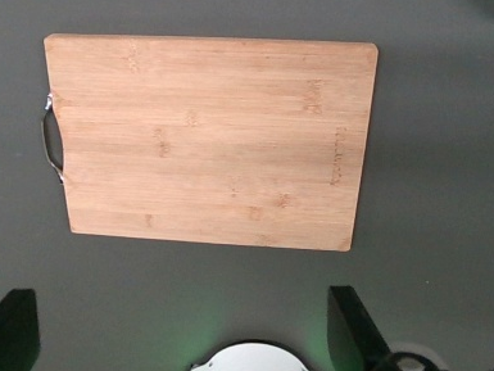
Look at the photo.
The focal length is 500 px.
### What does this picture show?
A light wooden cutting board with a metal handle lies on a plain dark grey surface, with dark gripper parts and a rounded white object at the bottom edge.

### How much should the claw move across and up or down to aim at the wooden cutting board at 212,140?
0.2 inches right / 0.8 inches up

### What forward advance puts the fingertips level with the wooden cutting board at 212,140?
14.4 inches

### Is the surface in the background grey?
Yes, dark grey.

